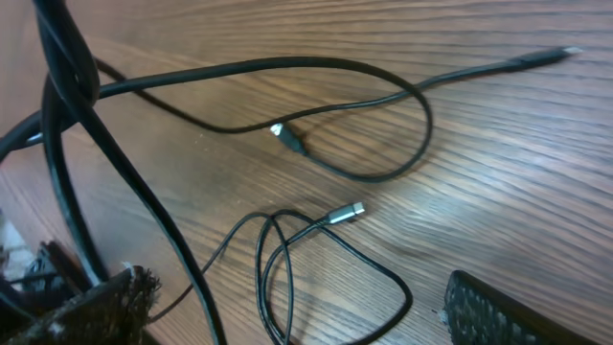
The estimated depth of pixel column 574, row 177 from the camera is 0.19 m.
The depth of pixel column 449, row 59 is 0.23 m.
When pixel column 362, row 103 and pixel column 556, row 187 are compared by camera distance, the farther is pixel column 362, row 103.
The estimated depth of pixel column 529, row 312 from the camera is 0.07 m.
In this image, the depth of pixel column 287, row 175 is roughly 0.30 m.
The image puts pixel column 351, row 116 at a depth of 0.27 m.
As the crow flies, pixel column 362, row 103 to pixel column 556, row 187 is 0.15 m.
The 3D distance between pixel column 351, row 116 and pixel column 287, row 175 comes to 0.08 m.
